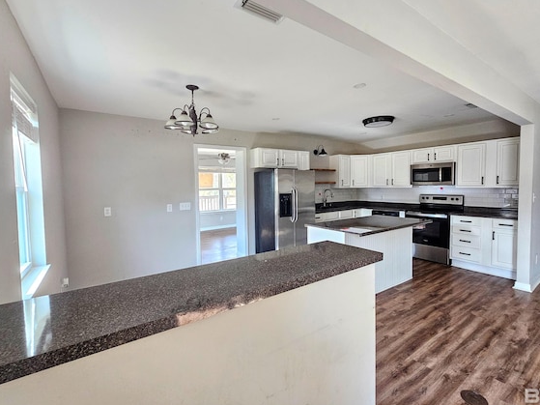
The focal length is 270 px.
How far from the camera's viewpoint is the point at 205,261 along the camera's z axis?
5429 mm

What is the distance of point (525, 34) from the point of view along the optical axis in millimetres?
1863

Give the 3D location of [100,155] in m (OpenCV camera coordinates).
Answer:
(-2.30, -0.65, 3.80)

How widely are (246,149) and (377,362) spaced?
385 centimetres

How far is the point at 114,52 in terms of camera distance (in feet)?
6.97

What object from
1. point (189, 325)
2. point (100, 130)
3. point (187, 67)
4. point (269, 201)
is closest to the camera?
point (189, 325)

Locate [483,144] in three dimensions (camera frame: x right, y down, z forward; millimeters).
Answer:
(3378, -918, 4144)

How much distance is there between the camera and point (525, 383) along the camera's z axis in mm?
1876

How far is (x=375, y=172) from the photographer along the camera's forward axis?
228 inches

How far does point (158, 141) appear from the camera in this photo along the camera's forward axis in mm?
4182

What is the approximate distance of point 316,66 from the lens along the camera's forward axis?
236 centimetres

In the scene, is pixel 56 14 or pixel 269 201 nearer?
pixel 56 14

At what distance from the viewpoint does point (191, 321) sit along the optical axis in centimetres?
81

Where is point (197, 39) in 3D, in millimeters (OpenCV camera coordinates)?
(-510, -1159, 1929)

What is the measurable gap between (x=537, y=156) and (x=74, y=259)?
622 cm

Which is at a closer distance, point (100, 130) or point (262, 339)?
point (262, 339)

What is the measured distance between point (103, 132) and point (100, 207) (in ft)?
3.36

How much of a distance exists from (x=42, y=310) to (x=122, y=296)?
0.20 meters

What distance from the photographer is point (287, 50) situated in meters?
2.10

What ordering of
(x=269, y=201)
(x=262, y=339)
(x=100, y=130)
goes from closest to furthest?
1. (x=262, y=339)
2. (x=100, y=130)
3. (x=269, y=201)

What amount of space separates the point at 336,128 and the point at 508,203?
3.07 meters

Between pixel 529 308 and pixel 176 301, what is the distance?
3919 millimetres

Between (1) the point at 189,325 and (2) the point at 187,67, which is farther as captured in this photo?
(2) the point at 187,67
